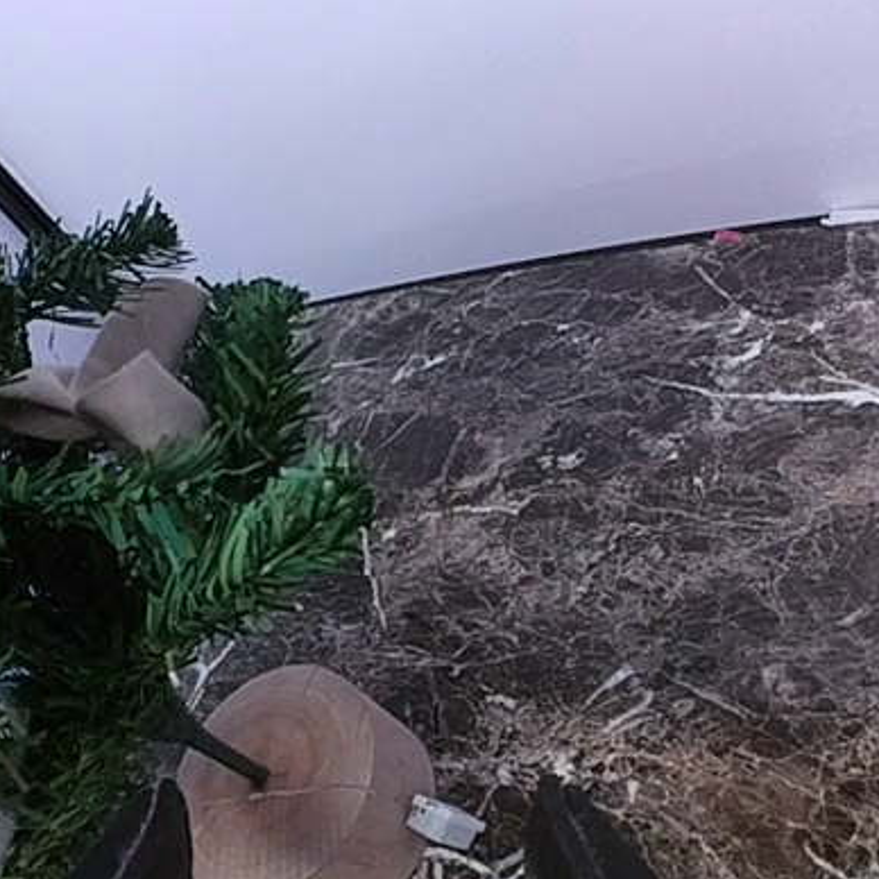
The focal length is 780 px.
Query: If you cut the photo vertically between the beige bow at x=105, y=386 and the stump at x=304, y=794, would the stump at x=304, y=794 be on the right-hand piece?
Result: yes
Query: To swap the places of the beige bow at x=105, y=386 and the stump at x=304, y=794, which way in the image must the beige bow at x=105, y=386 move, left or right?
Result: right
